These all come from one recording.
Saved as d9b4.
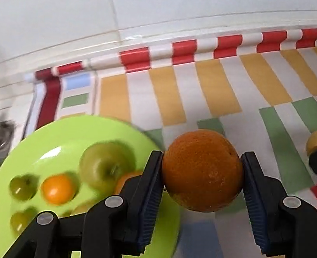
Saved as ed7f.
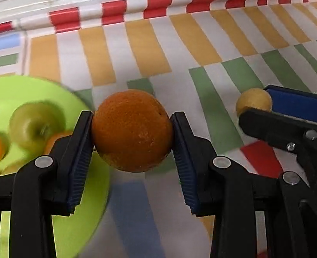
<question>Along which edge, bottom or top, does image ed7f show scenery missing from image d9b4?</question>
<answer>Bottom</answer>
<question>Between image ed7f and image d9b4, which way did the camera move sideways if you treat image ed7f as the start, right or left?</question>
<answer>Left</answer>
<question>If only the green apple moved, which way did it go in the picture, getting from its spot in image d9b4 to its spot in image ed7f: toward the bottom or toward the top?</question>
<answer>Toward the top</answer>
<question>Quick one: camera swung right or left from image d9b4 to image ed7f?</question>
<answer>Right</answer>
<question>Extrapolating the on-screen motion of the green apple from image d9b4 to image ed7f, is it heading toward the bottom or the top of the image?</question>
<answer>The top</answer>
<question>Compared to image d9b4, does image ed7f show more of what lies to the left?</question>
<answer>No</answer>
